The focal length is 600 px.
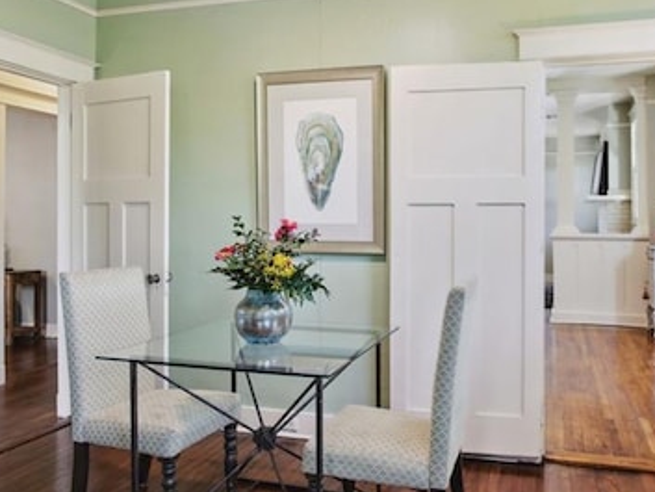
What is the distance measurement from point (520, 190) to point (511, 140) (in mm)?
261

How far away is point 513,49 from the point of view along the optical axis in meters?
3.00

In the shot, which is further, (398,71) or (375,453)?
(398,71)

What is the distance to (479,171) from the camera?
2.99 meters

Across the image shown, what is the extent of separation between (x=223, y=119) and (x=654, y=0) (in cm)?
245

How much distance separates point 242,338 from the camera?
2.61m

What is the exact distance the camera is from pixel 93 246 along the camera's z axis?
385 centimetres

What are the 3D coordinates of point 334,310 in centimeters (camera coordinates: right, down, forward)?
(5, 36, 342)

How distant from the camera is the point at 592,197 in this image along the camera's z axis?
7381mm

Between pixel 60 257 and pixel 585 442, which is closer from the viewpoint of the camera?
pixel 585 442

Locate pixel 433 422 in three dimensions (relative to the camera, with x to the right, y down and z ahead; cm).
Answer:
(36, 58, 201)

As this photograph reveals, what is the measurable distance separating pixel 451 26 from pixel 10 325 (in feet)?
15.7

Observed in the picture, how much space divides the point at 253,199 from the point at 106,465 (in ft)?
5.19

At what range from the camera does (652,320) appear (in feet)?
19.5

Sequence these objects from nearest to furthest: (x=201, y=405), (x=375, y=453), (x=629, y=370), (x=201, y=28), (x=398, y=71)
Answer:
(x=375, y=453), (x=201, y=405), (x=398, y=71), (x=201, y=28), (x=629, y=370)

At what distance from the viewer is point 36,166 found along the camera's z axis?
19.2 ft

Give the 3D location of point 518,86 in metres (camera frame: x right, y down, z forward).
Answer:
(0.97, -0.81, 2.89)

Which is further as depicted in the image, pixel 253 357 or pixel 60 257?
pixel 60 257

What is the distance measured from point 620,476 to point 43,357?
14.8 ft

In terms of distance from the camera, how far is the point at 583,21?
2856 millimetres

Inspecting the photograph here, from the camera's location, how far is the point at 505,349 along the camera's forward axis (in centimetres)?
301

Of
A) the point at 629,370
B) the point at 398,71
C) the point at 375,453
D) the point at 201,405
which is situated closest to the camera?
the point at 375,453

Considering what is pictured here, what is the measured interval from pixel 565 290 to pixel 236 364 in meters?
5.27
